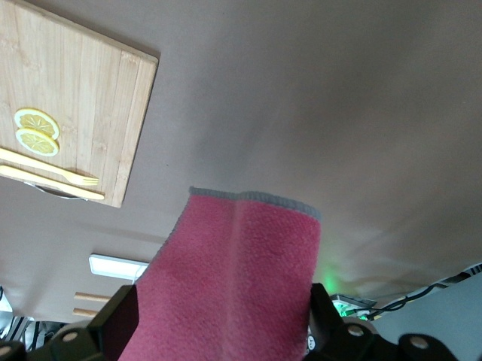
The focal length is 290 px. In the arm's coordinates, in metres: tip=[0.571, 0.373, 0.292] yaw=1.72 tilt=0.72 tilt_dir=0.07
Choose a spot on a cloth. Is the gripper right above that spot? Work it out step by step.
Cloth: at (233, 286)
Where the gripper would land: (247, 53)
Error right in the image ≈ 0.006 m (measured in the arm's xy plane; from this camera angle, the point appears left of the landing spot)
Error up in the image ≈ 0.017 m (measured in the arm's xy plane; from this camera angle, the point appears below the landing spot)
Image right, in the arm's axes = (cos(yaw), sin(yaw)) = (cos(1.72), sin(1.72)) = (-0.149, 0.989)
Image up, in the arm's axes = (-sin(yaw), cos(yaw)) = (-0.989, -0.149)
Move = error right · image right + error up · image up = 0.006 · (-0.149, 0.989) + 0.017 · (-0.989, -0.149) = (-0.018, 0.003) m
Target = tip + move = (0.571, 0.373) + (-0.018, 0.003) = (0.553, 0.376) m
Distance to move = √((-0.018)² + 0.003²) = 0.018 m
Lined up (within 0.02 m)? 0.018 < 0.02, so yes
